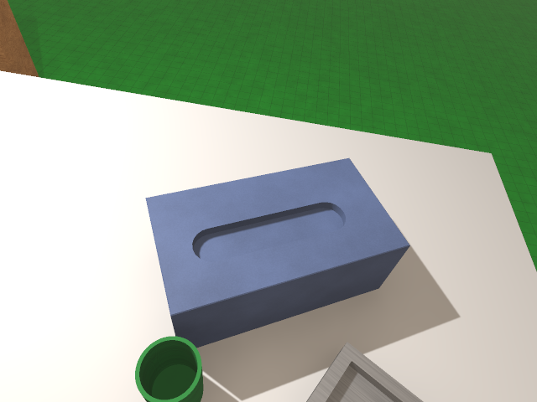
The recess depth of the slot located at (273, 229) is 6 millimeters.
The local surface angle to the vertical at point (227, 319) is 0°.
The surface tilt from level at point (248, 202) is 0°.
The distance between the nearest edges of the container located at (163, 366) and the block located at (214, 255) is 5 millimeters.
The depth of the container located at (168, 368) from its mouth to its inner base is 42 millimeters.
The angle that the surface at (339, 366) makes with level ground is 0°.
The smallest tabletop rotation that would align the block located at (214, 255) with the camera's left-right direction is 20°.
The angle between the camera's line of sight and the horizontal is 50°.
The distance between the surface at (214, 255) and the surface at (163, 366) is 72 millimeters.
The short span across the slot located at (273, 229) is 24 millimeters.
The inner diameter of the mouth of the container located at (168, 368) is 28 millimeters.
